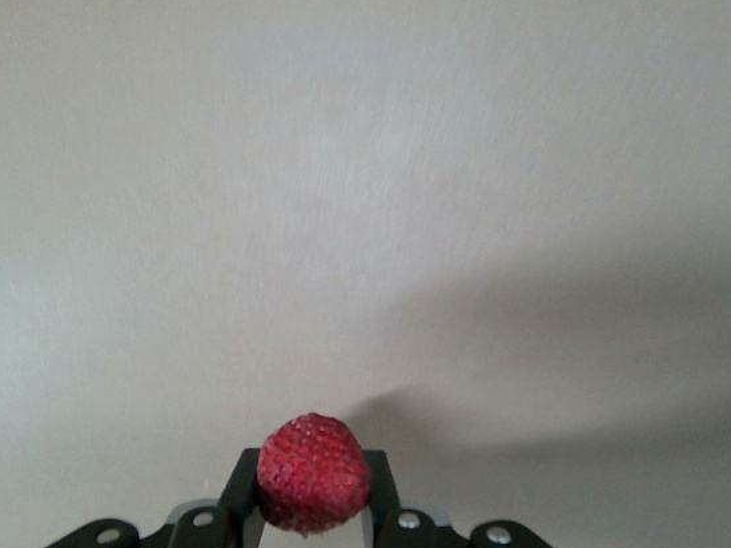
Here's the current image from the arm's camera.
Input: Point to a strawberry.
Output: [312, 472]
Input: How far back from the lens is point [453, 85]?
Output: Close to 0.166 m.
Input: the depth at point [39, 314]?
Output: Roughly 0.220 m.
